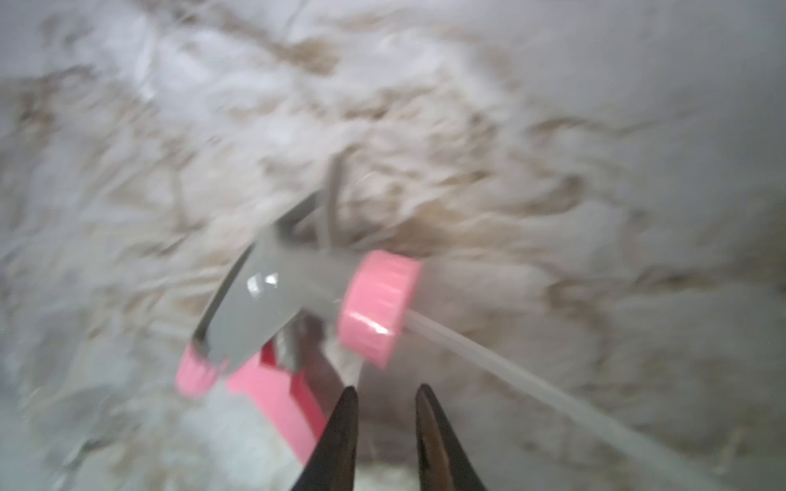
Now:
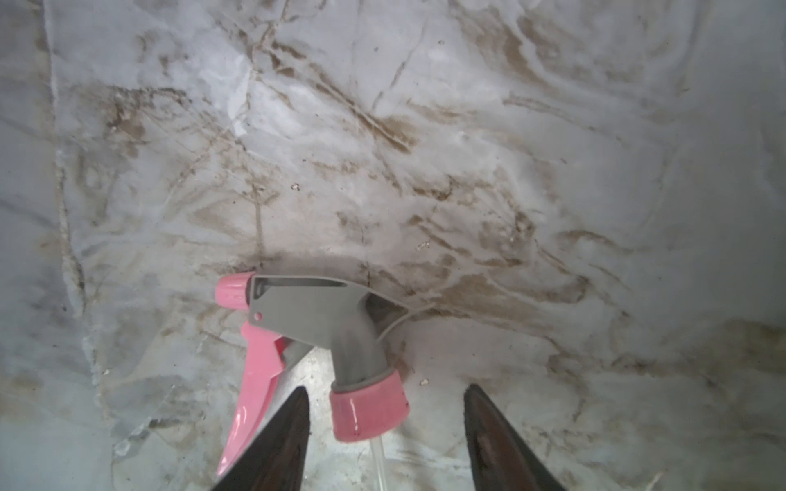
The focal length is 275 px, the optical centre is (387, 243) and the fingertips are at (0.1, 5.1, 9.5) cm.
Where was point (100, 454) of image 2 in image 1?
out of view
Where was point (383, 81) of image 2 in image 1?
[292, 4]
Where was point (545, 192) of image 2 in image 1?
[500, 82]
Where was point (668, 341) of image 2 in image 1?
[708, 239]
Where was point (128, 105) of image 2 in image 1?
[37, 95]
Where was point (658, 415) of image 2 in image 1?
[718, 344]
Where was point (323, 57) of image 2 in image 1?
out of view
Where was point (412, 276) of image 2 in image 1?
[355, 218]
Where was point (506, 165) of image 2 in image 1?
[447, 62]
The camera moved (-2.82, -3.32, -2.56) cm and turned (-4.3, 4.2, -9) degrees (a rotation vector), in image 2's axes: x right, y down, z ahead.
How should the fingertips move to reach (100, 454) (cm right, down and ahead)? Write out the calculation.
Match in image 1: out of view, so can't triangulate
Estimated depth ≈ 13.6 cm
Right of the camera ≈ -14.2 cm
Down from the camera ≈ 9.7 cm
From the fingertips = (right, down, depth) - fingertips = (-14.2, 9.7, 13.6) - (0.1, 5.1, 9.5) = (-14.3, 4.6, 4.1) cm
Is that point where the fingertips would close? no
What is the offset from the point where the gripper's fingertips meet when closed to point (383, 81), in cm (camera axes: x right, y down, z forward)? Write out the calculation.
Match in image 1: (292, 4)
Lens distortion: small
Without the rotation = (292, 4) rotated by (4.3, -4.2, 9) degrees = (305, -57)
Disparity in y = -57 - 81 = -138 px
Pixels from centre = -57 - 243 = -300 px
Depth = (focal length × move down - pixels from centre × move ahead) / disparity = (275 × (-3.32) - (-300) × (-2.56)) / (-138) = (-913 - 768) / (-138) = -1681 / (-138) = 12.2 cm
Right of the camera ≈ -0.2 cm
Down from the camera ≈ -6.7 cm
From the fingertips = (right, down, depth) - fingertips = (-0.2, -6.7, 12.2) - (0.1, 5.1, 9.5) = (-0.3, -11.8, 2.7) cm
Is that point where the fingertips would close? no
